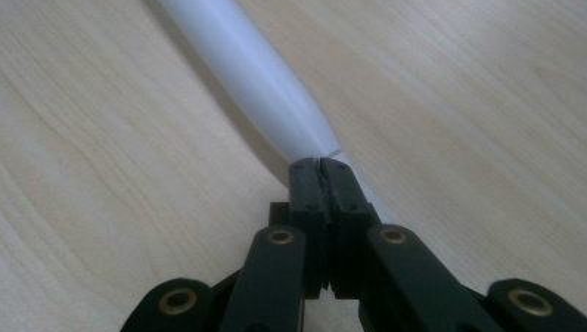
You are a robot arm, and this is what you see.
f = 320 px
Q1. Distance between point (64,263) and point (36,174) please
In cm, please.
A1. That's roughly 3.6cm.

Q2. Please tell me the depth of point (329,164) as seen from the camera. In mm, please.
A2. It's 96mm away.

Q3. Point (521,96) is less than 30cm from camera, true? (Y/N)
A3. Y

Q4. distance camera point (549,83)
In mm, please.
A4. 161mm or so.

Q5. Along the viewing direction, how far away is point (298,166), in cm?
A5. Roughly 9.7cm from the viewpoint.

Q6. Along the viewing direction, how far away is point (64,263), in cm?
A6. Maybe 10.9cm.

